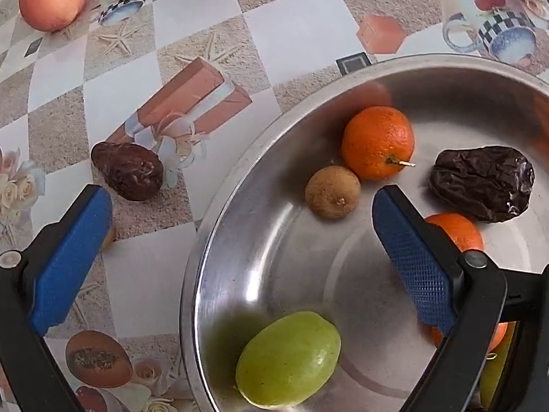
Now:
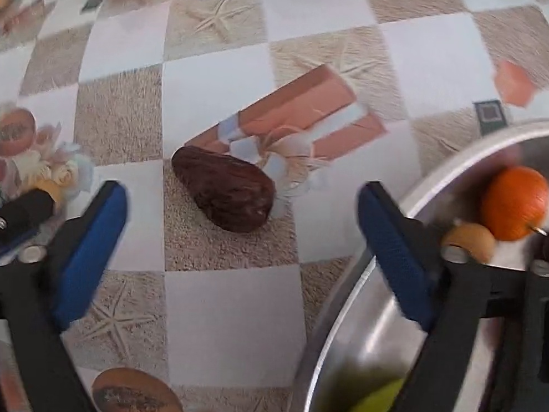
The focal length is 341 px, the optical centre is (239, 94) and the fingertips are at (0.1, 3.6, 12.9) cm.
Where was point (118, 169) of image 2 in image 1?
[62, 172]
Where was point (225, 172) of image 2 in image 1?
[118, 154]
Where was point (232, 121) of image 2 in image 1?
[133, 118]
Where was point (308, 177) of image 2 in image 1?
[192, 150]
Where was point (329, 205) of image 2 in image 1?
[210, 169]
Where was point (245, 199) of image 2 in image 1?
[131, 170]
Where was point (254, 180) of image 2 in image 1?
[137, 155]
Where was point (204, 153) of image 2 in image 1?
[109, 144]
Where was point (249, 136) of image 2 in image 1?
[147, 127]
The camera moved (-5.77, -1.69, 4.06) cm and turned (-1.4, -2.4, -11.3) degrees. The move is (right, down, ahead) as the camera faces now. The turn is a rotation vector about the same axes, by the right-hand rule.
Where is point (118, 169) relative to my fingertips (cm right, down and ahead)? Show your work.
Match in image 1: (62, 172)
Lens distortion: too large to triangulate
Depth by eye ≈ 18.3 cm
Right of the camera ≈ -6.9 cm
Down from the camera ≈ 4.3 cm
Offset = (right, down, depth) − fingertips = (-6.9, 4.3, 18.3) − (0.1, 3.6, 12.9) = (-7.0, 0.7, 5.4) cm
Between the fingers? no
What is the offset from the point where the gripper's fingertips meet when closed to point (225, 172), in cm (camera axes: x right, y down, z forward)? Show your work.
Match in image 1: (118, 154)
Lens distortion: too large to triangulate
Depth by eye ≈ 13.8 cm
Right of the camera = (x − centre x) × depth / focal length = (225 − 239) × 13.8 / 341 = -0.6 cm
Down from the camera = (y − centre y) × depth / focal length = (172 − 94) × 13.8 / 341 = 3.2 cm
Offset = (right, down, depth) − fingertips = (-0.6, 3.2, 13.8) − (0.1, 3.6, 12.9) = (-0.7, -0.4, 0.9) cm
Between the fingers? maybe
